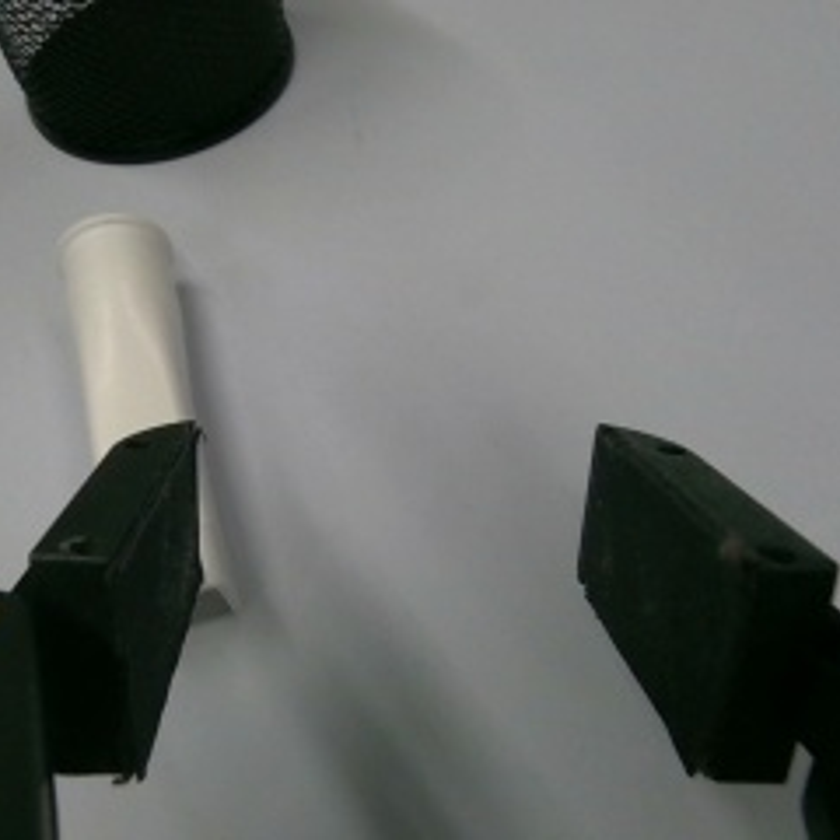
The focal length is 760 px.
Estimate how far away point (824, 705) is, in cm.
6.6
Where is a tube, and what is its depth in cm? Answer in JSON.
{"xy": [134, 362], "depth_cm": 15.2}
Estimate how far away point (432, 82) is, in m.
0.217
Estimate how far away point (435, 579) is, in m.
0.145
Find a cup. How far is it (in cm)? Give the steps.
Location: (145, 71)
Endpoints: (19, 82), (285, 82)
Apparent size = 285 - 19 = 266 px
Real size ≈ 7.2 cm
Distance from the camera = focal length * real size / apparent size = 760 * 7.2 / 266 = 20.6 cm
